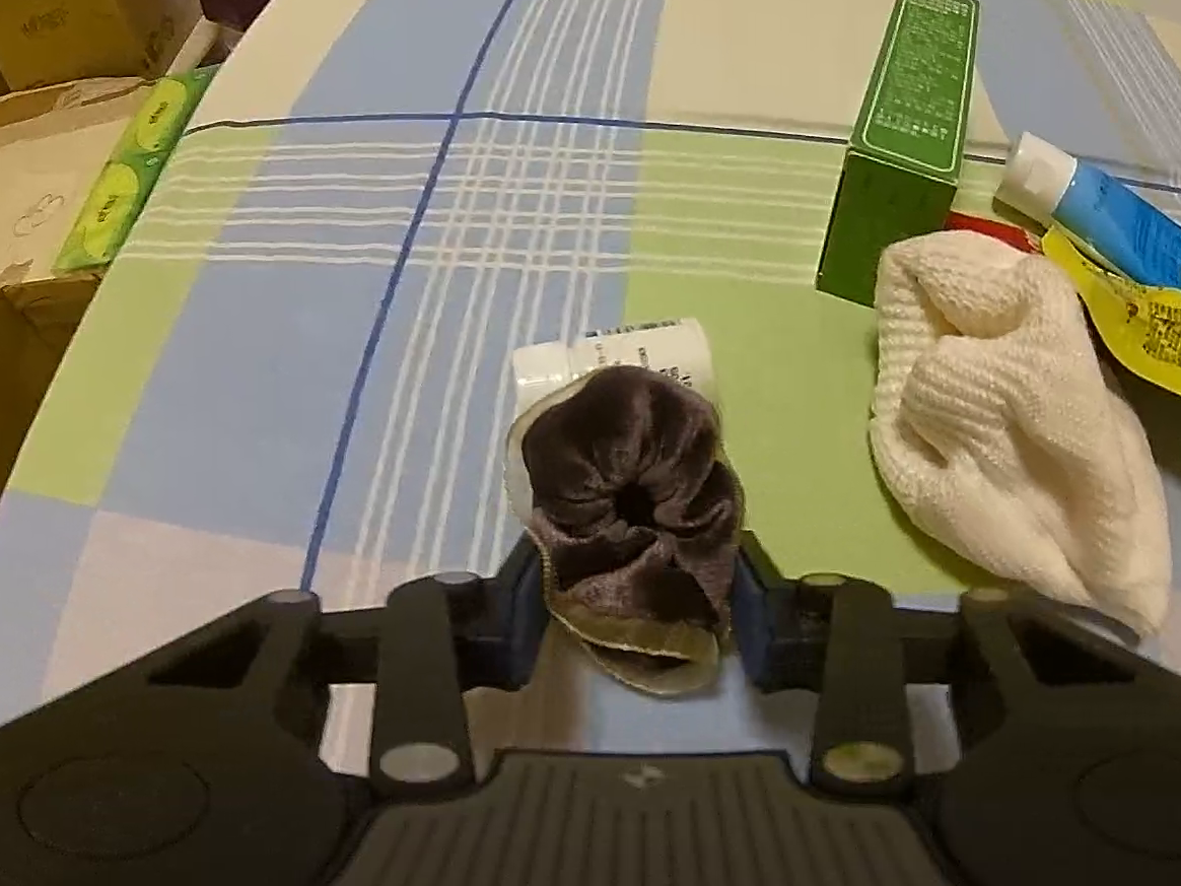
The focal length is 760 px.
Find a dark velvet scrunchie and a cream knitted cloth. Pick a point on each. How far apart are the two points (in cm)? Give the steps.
Dark velvet scrunchie: pixel (638, 502), depth ≈ 13.1 cm
Cream knitted cloth: pixel (1010, 447), depth ≈ 14.7 cm
Difference in the image plane ≈ 7.8 cm
Depth difference = 14.7 - 13.1 = 1.6 cm
Straight-line distance = sqrt(difference in the image plane^2 + depth difference^2) = sqrt(7.8^2 + 1.6^2) = 8.0 cm
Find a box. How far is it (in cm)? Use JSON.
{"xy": [903, 163], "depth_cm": 17.5}
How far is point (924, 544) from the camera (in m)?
0.17
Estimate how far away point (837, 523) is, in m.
0.18
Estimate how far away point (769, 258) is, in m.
0.23
